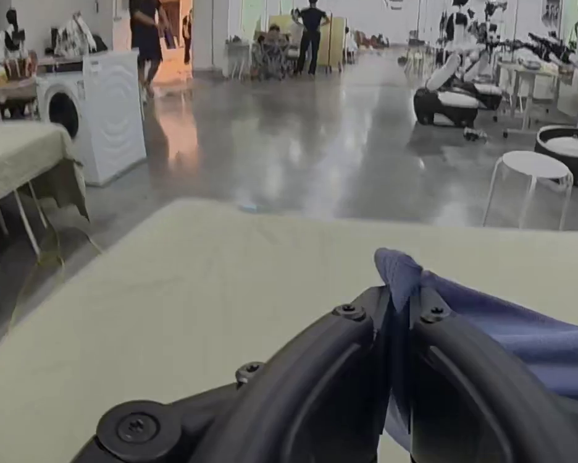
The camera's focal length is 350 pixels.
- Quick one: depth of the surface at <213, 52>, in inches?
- 253.7in.
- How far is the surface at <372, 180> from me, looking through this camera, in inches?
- 90.7in.
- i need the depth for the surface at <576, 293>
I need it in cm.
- 55.0cm.
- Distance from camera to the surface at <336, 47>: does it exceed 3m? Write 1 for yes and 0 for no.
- 1
